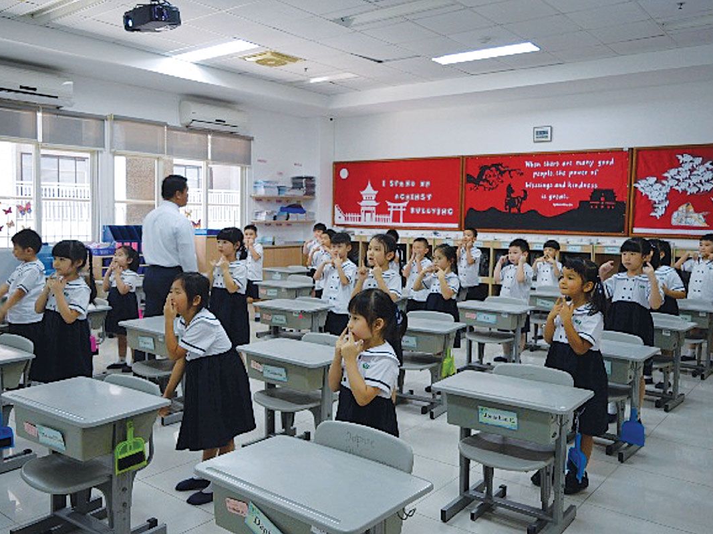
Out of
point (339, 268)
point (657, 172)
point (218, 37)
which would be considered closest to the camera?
point (339, 268)

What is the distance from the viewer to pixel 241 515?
1.74m

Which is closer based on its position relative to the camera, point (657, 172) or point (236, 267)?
point (236, 267)

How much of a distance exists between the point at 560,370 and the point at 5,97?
6.41 meters

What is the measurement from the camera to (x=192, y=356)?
2.87 meters

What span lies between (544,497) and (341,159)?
824cm

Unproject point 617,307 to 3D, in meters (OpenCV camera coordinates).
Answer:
(1.95, 0.30, 4.67)

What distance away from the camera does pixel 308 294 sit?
699cm

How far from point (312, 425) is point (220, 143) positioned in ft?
20.0

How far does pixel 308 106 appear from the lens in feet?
30.7

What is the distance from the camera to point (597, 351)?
3.20m

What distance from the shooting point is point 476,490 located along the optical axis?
315cm

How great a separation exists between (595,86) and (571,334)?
569 cm

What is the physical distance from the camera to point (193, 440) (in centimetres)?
284

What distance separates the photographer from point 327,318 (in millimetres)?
5176

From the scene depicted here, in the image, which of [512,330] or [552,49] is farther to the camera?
[552,49]

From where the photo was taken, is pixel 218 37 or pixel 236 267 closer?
pixel 236 267

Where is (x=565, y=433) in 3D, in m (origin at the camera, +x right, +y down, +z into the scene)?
(0.89, 0.71, 2.66)

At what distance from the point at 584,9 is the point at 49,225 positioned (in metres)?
6.33

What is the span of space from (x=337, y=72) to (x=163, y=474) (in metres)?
5.99

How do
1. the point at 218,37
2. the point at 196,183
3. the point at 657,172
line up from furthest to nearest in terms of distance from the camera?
the point at 196,183, the point at 657,172, the point at 218,37

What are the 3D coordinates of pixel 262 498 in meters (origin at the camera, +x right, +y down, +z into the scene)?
(-0.25, 0.61, 1.62)

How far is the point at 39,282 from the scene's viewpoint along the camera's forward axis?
3847mm
